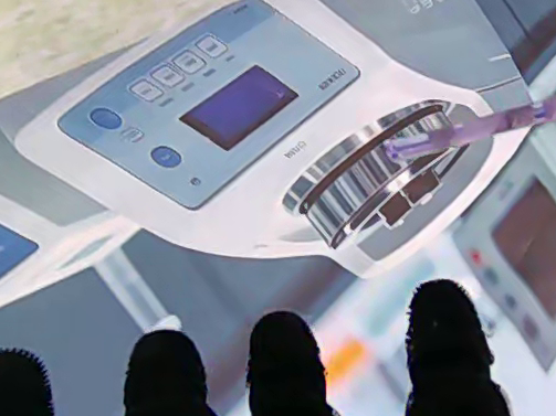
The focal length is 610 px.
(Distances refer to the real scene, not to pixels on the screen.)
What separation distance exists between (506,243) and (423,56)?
0.299 m

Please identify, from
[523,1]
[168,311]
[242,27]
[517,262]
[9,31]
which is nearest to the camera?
[9,31]

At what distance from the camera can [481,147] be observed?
884 millimetres

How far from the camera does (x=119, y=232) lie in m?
0.592

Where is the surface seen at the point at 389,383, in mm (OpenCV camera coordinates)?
(128, 199, 680)

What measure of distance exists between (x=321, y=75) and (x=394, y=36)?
164 mm

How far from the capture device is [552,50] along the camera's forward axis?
105.5 centimetres

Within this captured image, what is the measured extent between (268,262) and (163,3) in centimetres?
27.9

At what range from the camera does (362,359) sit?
2.205 ft

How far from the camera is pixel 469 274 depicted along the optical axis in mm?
790

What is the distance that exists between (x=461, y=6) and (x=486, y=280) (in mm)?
459

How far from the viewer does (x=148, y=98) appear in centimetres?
65.0

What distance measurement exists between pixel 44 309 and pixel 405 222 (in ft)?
1.419

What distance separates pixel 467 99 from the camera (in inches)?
35.52

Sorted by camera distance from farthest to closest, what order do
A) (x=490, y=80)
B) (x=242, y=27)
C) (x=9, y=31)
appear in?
1. (x=490, y=80)
2. (x=242, y=27)
3. (x=9, y=31)

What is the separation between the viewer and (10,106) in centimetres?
58.1

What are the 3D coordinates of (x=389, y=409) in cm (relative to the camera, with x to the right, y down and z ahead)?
(12.6, 22.6, 67.1)

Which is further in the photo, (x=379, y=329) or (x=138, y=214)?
(x=379, y=329)

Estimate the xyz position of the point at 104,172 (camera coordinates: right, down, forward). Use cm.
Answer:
(-16.9, -3.5, 60.4)

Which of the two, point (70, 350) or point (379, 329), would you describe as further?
point (379, 329)

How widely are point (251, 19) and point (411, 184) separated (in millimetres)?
294

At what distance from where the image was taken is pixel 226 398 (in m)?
0.593

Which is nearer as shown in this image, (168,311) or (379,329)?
(168,311)
